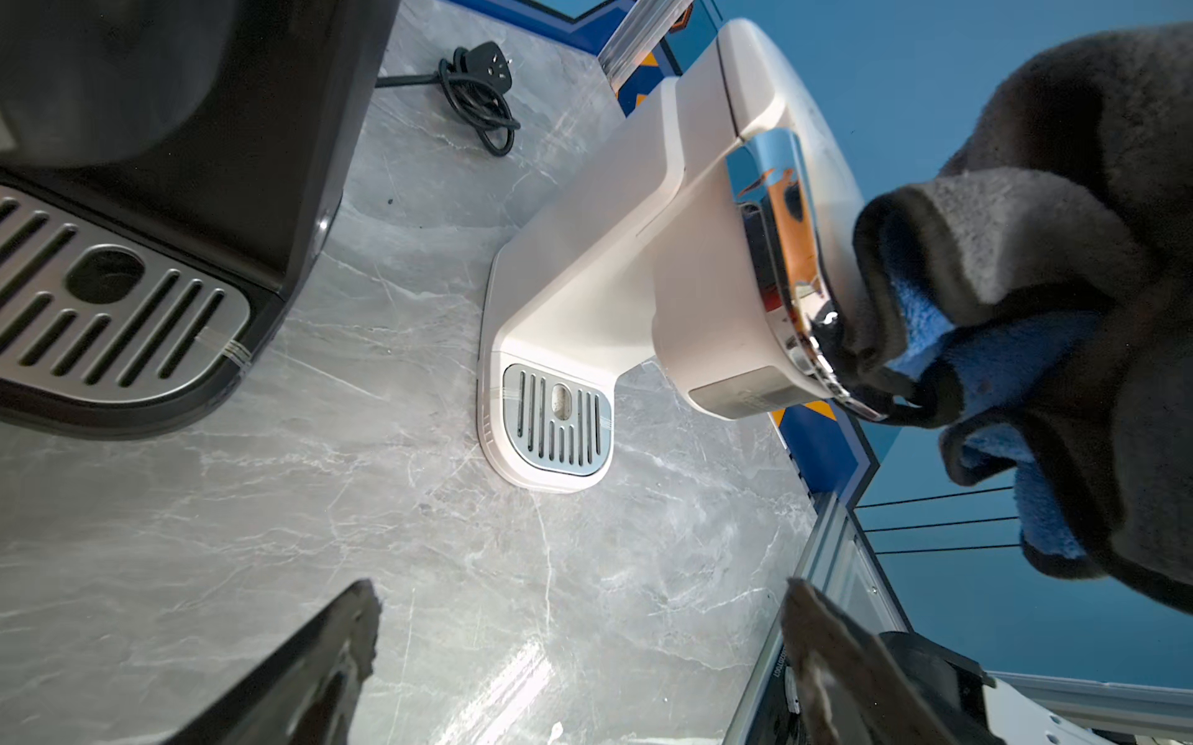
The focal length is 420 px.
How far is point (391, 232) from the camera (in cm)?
30.7
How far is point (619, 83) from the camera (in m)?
0.689
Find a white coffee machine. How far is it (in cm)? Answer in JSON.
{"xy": [681, 259], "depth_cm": 20.9}
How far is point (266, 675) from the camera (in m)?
0.065
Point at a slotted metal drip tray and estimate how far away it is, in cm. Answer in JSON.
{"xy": [557, 415], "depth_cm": 32.8}
